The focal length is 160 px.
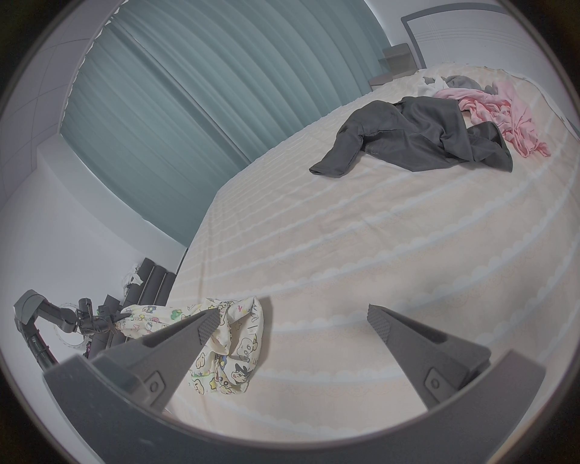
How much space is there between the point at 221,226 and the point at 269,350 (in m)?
0.593

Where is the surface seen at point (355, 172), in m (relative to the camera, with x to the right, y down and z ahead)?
(0.168, -0.153, 0.371)

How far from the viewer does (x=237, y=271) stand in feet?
1.344

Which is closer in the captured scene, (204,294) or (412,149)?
(412,149)

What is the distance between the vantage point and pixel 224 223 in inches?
27.58

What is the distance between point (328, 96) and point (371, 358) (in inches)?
61.89

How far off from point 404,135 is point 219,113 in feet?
4.613

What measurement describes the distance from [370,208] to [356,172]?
5.44 inches

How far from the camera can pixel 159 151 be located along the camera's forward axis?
46.35 inches

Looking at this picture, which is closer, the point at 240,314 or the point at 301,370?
the point at 301,370

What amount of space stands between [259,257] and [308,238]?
13.8 cm

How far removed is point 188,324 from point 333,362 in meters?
0.197

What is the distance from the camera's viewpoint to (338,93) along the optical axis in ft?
3.298

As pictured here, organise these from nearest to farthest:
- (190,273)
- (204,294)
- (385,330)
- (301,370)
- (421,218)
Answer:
(385,330) → (301,370) → (421,218) → (204,294) → (190,273)

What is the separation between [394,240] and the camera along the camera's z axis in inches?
8.58

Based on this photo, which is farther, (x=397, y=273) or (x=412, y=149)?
(x=412, y=149)

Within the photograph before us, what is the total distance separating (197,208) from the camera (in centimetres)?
172.0

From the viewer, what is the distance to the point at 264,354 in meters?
0.225

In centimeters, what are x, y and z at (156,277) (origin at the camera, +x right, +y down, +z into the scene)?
(-168.1, 56.8, 154.8)

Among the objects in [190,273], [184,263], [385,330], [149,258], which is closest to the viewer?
[385,330]

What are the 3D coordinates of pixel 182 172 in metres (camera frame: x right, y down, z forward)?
(-1.137, -0.630, 1.385)

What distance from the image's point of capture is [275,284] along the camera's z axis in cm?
30.8

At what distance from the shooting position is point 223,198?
3.287ft
